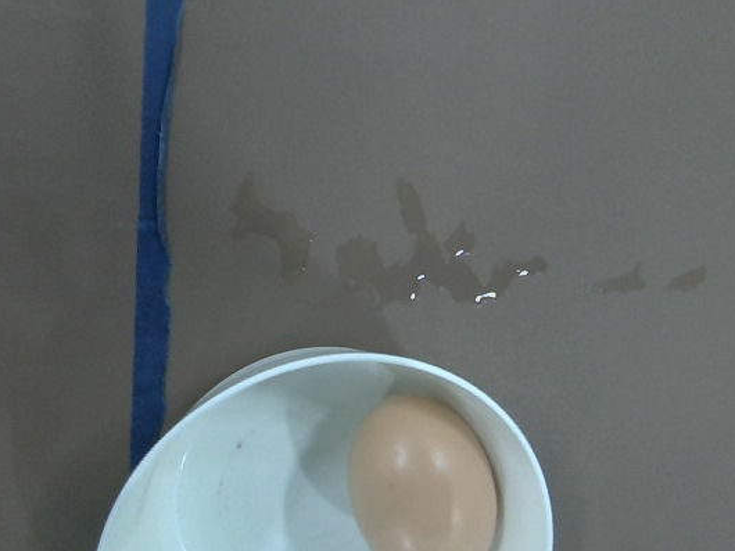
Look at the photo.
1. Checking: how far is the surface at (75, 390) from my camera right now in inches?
7.6 inches.
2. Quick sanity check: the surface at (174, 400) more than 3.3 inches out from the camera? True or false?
True.
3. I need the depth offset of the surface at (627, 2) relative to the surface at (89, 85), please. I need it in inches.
1.1 inches.
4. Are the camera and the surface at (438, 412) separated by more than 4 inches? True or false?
True.
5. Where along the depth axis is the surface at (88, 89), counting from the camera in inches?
7.1 inches.
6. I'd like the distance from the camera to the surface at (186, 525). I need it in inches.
8.1 inches.
